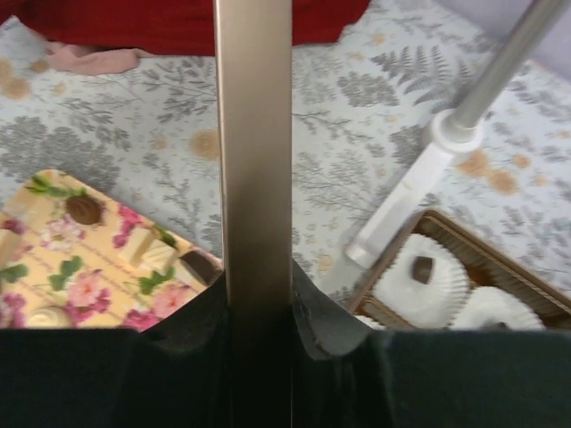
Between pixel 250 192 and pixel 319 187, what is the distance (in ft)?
1.058

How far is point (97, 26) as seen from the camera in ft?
1.447

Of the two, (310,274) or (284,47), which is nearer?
(284,47)

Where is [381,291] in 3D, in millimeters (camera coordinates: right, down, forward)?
(87, 71, 356)

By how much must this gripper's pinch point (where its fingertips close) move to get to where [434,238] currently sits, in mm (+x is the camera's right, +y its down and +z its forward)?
(146, 3, 216)

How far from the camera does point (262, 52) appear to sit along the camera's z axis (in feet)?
0.275

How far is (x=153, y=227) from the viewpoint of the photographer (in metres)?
0.367

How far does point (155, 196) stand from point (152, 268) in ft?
0.254

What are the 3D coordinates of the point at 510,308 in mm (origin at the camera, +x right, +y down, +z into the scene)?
(202, 86, 354)

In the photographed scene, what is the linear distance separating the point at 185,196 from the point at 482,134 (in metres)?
0.316

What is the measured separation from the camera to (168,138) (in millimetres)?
418

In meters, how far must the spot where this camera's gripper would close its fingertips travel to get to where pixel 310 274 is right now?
0.228

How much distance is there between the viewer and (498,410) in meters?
0.031

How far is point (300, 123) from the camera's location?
0.437 m

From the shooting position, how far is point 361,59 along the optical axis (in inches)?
18.87

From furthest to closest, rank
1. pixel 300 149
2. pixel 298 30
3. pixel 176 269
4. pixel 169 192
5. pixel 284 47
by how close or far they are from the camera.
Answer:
pixel 298 30 > pixel 300 149 > pixel 169 192 > pixel 176 269 > pixel 284 47

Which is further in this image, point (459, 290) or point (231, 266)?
point (459, 290)

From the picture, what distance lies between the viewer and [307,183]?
0.408 meters

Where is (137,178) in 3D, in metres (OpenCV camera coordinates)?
(-0.155, -0.037, 0.397)

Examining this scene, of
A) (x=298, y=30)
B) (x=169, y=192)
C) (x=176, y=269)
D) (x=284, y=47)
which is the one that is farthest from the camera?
(x=298, y=30)

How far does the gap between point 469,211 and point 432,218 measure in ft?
0.279

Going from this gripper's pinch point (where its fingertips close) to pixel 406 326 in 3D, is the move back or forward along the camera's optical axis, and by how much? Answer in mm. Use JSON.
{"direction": "forward", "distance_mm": 152}

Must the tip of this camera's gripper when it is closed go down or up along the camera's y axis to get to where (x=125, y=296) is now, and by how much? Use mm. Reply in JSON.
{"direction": "down", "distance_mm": 56}

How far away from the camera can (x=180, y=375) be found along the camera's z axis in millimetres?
54

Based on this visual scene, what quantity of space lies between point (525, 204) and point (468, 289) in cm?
12.4

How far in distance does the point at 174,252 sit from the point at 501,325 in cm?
30.1
